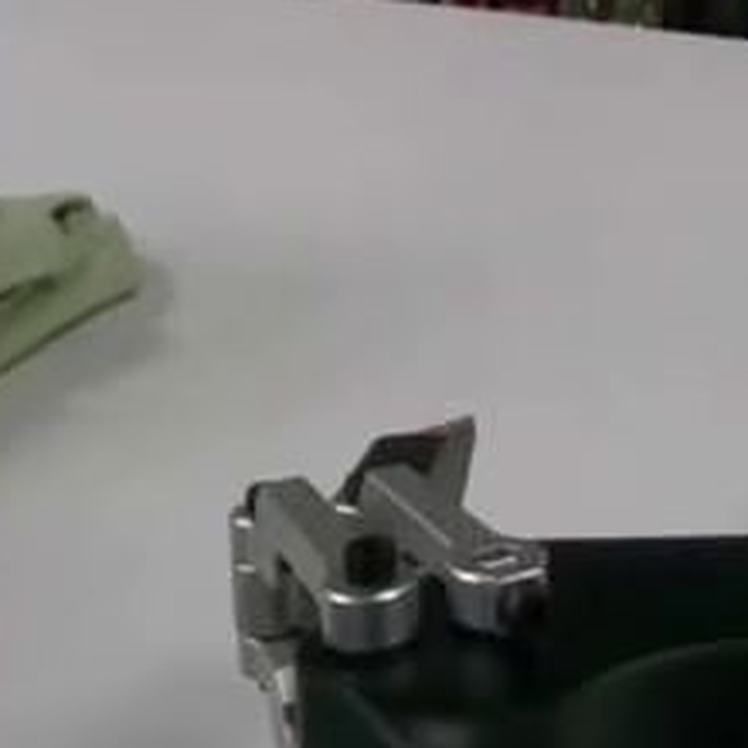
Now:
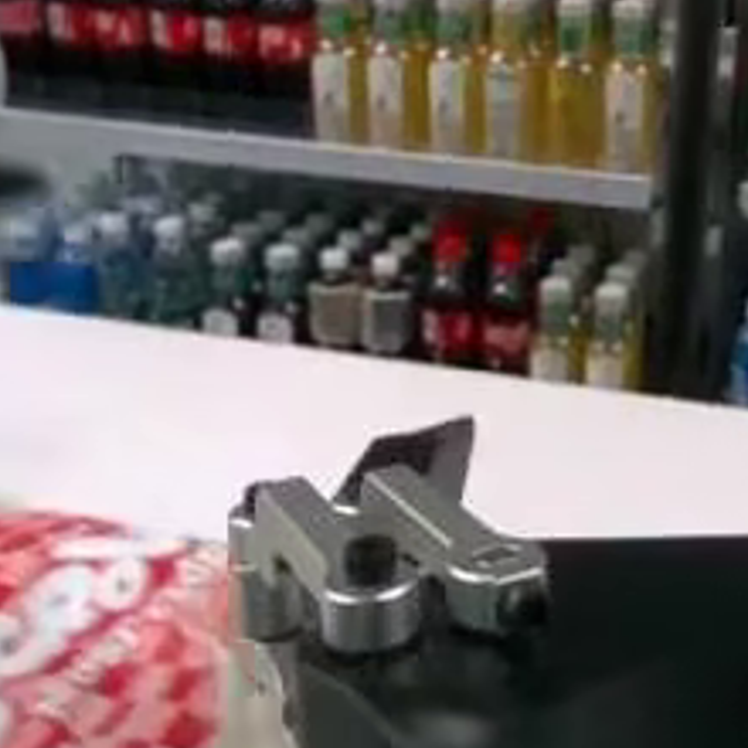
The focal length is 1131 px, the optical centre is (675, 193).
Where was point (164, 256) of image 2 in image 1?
out of view
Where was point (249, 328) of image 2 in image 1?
hidden
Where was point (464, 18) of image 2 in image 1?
out of view
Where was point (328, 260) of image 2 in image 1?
out of view
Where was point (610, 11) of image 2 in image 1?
out of view
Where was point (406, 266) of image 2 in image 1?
out of view
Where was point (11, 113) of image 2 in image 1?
out of view
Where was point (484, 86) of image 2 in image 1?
out of view
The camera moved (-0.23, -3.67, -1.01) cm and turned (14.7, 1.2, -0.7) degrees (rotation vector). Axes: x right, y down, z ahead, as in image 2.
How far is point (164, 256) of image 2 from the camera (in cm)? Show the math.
Match in image 1: out of view, so can't triangulate
Depth ≈ 145.4 cm
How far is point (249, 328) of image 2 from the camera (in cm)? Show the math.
Match in image 1: hidden, so can't triangulate
Depth ≈ 147.3 cm
